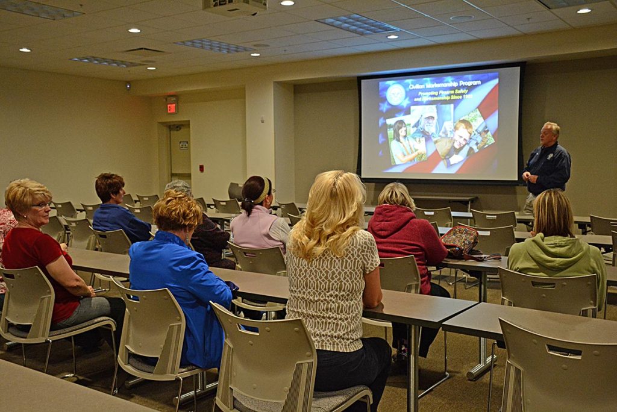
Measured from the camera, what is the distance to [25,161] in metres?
11.2

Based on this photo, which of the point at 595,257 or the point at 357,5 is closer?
the point at 595,257

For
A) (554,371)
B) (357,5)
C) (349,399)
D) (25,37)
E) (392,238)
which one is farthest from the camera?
(25,37)

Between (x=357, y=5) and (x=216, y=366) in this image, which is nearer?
(x=216, y=366)

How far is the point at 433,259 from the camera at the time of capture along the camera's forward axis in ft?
12.2

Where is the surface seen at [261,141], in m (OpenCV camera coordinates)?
(-0.87, -1.19, 11.12)

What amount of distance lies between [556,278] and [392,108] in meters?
7.35

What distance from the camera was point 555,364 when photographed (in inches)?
74.8

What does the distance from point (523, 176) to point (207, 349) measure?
5362 millimetres

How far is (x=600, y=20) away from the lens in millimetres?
7410

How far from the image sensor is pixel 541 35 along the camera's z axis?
26.8ft

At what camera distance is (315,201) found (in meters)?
2.47

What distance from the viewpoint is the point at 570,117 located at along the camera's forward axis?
8719mm

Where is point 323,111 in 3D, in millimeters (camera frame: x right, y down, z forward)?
(273, -1746, 11078)

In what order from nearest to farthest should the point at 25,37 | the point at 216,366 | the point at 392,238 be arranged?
the point at 216,366 < the point at 392,238 < the point at 25,37

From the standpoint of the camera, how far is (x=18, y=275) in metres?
3.20

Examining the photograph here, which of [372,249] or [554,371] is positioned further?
[372,249]

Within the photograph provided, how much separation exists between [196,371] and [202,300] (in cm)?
33

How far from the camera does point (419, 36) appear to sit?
27.2ft

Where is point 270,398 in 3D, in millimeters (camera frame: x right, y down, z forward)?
(-139, 711, 2211)

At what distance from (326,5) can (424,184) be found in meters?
4.26

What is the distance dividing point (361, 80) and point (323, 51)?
3.41ft

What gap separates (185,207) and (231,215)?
407 cm
